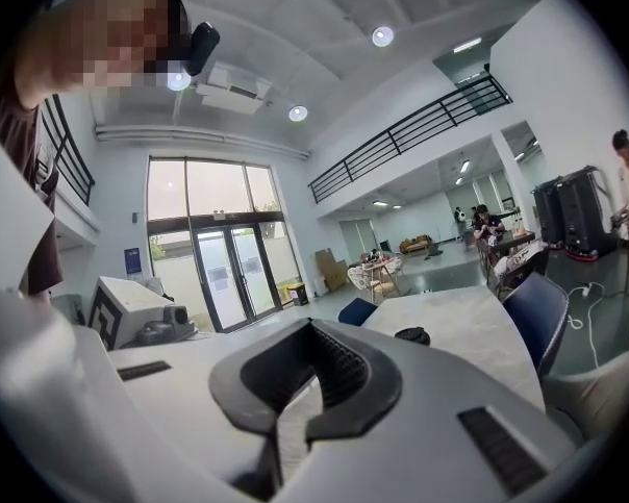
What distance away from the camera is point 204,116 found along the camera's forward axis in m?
2.94

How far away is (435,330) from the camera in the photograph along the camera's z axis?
0.52m

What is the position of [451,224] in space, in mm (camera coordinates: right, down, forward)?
(6567, -1237, 6089)

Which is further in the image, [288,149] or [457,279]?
[288,149]

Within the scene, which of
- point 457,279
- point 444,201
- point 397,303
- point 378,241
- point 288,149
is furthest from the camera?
point 378,241

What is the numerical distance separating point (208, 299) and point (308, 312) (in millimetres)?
2315

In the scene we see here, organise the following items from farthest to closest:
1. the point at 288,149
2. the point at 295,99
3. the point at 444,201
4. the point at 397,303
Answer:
the point at 444,201, the point at 288,149, the point at 295,99, the point at 397,303

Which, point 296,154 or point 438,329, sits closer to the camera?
point 438,329

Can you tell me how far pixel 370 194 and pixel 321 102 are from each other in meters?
3.36

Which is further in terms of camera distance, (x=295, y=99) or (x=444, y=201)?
(x=444, y=201)

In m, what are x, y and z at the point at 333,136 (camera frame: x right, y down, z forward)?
(0.644, -3.791, 4.477)

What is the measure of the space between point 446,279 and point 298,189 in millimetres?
5019

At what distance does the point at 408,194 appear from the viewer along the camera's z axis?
5.70 m

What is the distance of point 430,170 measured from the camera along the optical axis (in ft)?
11.09

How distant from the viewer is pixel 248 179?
14.134 ft

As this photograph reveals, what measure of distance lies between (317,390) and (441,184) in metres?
7.53

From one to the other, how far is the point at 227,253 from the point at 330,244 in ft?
11.55

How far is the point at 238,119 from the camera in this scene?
3.50 meters

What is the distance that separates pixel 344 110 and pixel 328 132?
0.90 metres

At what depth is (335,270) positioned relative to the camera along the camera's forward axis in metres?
5.40

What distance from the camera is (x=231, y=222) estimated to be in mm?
3717

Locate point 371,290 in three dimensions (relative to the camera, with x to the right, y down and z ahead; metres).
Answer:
(0.912, 0.625, 2.427)

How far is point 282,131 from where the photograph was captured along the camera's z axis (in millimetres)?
4552
